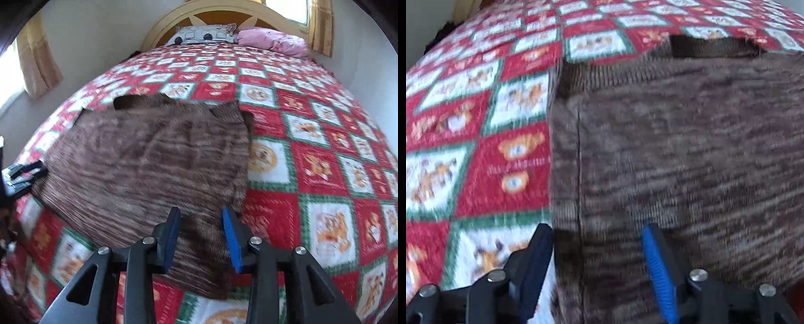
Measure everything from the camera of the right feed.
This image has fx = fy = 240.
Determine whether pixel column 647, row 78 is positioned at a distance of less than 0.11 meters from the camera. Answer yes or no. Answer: No.
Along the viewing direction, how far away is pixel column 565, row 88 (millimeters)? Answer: 215 millimeters.
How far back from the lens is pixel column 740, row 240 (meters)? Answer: 0.11 meters.
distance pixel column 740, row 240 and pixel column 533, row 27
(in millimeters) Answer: 573 millimeters.
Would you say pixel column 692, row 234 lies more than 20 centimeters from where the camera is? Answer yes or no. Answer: No.
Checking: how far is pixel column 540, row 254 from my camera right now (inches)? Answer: 4 inches.
